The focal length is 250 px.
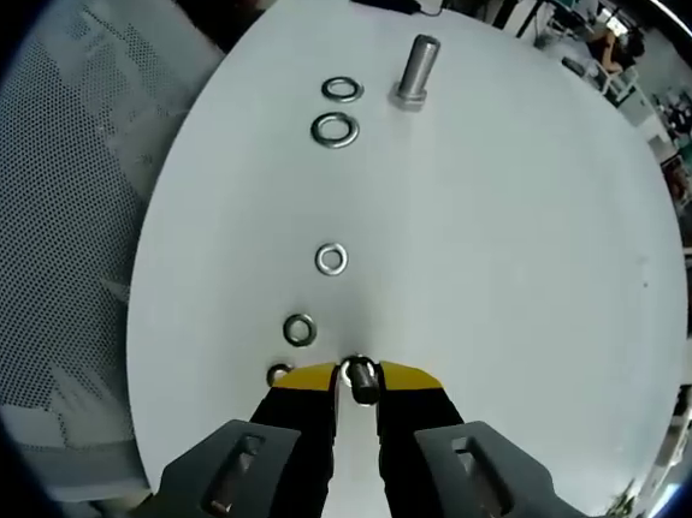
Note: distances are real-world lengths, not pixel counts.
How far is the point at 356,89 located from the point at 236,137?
0.109 m

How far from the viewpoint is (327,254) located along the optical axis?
151 millimetres

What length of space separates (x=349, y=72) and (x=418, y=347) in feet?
0.775

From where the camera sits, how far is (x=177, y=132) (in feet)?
0.610

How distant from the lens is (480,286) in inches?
6.01

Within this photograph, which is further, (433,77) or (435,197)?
(433,77)

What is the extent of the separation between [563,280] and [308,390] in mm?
216

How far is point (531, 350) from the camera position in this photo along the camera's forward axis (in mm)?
144

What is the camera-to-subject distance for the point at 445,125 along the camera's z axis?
182 mm

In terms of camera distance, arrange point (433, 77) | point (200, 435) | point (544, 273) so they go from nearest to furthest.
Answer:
point (200, 435) → point (544, 273) → point (433, 77)

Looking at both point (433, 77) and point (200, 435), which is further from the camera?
point (433, 77)

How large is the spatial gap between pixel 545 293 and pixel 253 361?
8.50 inches

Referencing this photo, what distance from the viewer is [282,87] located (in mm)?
183

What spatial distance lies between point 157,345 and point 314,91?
9.15 inches

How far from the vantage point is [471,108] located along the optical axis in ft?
0.627

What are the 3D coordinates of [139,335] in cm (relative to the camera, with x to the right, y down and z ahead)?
(-14.7, 5.6, 13.0)

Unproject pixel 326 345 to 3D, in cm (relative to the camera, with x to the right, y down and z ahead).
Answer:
(-1.1, 5.0, 14.0)

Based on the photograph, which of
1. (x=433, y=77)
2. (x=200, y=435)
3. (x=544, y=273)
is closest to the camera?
(x=200, y=435)

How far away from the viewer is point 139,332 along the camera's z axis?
131 mm

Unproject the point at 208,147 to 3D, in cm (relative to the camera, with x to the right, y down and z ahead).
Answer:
(-10.8, -8.7, 16.5)

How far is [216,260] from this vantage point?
0.146 m

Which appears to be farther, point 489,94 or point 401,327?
point 489,94

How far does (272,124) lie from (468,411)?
0.829 feet
